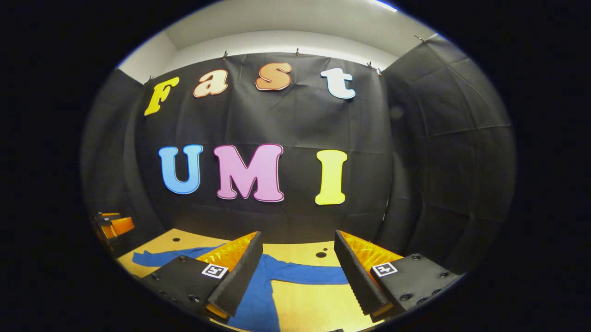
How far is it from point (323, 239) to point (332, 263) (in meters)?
0.229

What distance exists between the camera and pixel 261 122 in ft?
2.292

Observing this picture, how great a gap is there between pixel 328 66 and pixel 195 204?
1.293m

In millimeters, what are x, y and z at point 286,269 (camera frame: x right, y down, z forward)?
(-46, 508, 525)

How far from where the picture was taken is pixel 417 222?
0.581 metres

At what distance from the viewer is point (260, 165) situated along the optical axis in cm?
70.1

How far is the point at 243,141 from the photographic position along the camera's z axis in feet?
2.263

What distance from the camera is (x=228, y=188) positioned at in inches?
27.40

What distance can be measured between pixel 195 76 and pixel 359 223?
153.2 centimetres

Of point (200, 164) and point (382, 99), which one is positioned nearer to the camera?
point (200, 164)

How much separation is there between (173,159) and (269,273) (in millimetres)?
843

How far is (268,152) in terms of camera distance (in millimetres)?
701

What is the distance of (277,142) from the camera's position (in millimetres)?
713

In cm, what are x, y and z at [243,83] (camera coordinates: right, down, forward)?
(-30.2, -55.9, 67.6)

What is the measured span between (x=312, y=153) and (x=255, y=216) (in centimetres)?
47.3

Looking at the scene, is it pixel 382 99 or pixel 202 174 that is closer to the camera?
pixel 202 174

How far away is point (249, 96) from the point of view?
2.246 feet

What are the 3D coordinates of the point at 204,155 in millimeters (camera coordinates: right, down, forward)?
(-485, -87, 676)

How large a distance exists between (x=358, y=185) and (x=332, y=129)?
38.1cm

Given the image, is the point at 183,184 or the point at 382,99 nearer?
the point at 183,184

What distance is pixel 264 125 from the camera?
2.302 feet
